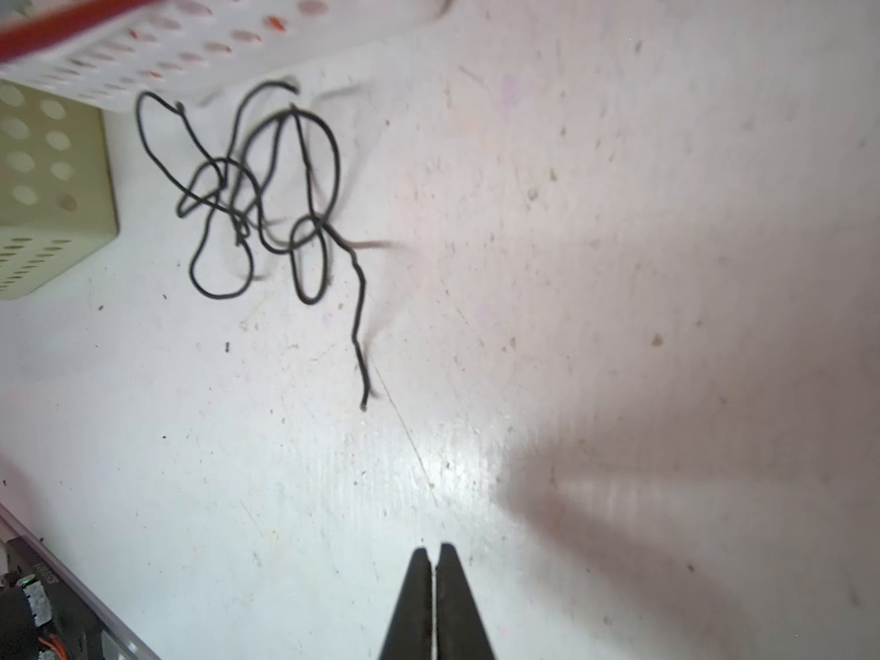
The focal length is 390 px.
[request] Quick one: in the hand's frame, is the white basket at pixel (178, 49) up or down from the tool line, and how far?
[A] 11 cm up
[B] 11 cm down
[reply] [A] 11 cm up
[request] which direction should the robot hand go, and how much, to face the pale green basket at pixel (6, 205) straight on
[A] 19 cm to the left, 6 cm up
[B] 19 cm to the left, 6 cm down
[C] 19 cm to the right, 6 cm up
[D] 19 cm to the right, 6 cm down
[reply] [A] 19 cm to the left, 6 cm up
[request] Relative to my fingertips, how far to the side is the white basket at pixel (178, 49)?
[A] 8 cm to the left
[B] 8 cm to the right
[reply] [A] 8 cm to the left
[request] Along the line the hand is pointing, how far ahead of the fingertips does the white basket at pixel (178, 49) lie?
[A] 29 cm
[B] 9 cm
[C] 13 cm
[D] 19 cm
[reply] [B] 9 cm
